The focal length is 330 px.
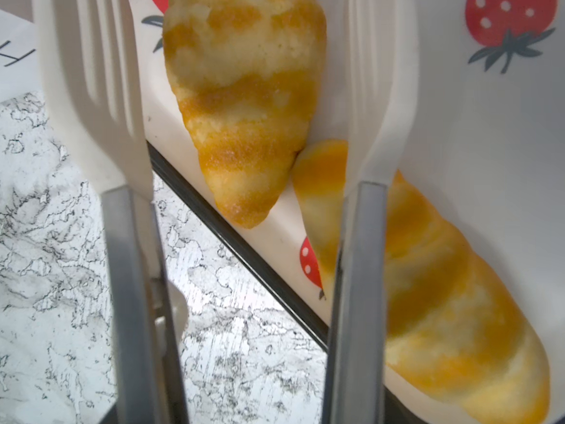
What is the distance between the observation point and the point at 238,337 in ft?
0.606

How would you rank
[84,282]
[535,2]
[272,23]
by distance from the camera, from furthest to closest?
1. [84,282]
2. [535,2]
3. [272,23]

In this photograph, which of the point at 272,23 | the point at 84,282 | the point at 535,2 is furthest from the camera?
the point at 84,282

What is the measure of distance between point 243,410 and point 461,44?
20.5cm

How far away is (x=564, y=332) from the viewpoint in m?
0.149

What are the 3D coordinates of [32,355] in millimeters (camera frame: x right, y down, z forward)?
(-173, 93, 218)

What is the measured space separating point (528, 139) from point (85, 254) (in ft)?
0.782

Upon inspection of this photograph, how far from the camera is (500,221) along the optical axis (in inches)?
5.84

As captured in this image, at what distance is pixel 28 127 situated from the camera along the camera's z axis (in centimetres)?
19.1

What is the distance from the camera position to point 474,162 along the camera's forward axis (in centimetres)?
14.6

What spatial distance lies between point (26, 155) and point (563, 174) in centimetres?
28.3

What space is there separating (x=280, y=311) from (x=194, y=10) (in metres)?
0.138

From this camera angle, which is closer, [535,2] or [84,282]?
[535,2]

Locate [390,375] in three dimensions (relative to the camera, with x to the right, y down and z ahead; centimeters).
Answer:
(4.8, 6.9, 15.7)

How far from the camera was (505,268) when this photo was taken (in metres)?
0.151

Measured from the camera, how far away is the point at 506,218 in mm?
148

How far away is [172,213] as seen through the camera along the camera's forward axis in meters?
0.181

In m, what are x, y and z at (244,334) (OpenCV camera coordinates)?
(-0.022, 0.063, 0.184)

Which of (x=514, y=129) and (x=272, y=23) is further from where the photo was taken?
(x=514, y=129)

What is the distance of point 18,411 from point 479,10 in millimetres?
356

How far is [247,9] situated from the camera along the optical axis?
0.109 m

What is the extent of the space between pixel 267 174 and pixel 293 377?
109 mm

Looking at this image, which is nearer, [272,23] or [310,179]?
[272,23]
